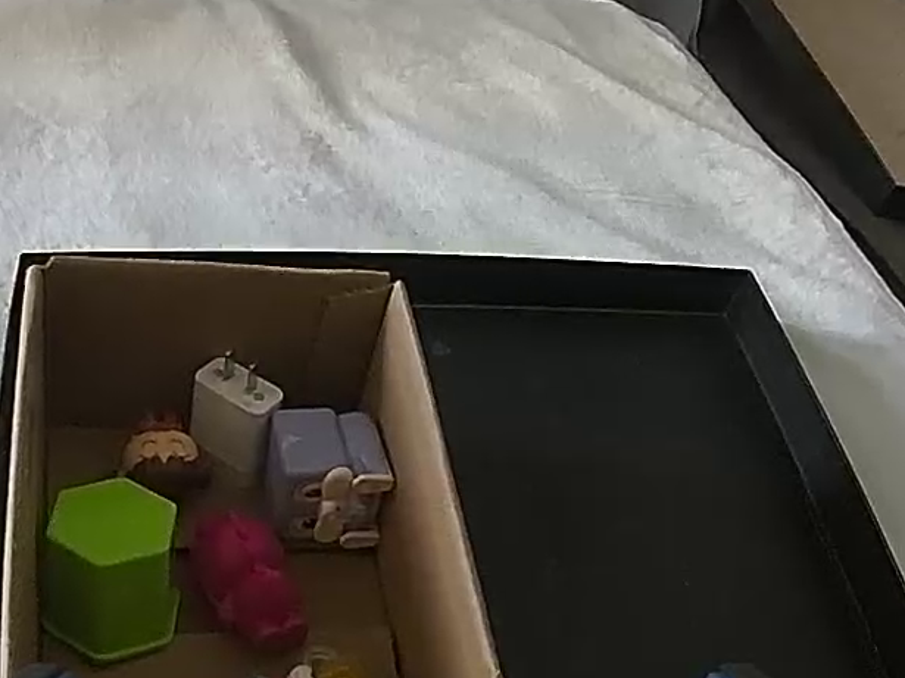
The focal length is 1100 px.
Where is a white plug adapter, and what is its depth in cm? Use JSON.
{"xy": [236, 418], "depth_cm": 43.5}
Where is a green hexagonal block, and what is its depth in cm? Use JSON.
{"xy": [108, 568], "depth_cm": 36.3}
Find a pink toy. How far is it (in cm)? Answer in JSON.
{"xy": [247, 580], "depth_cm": 39.6}
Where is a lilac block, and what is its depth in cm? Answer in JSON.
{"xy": [309, 472], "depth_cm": 41.5}
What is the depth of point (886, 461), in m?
0.55
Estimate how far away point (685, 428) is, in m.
0.54
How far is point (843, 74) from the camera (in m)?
0.86
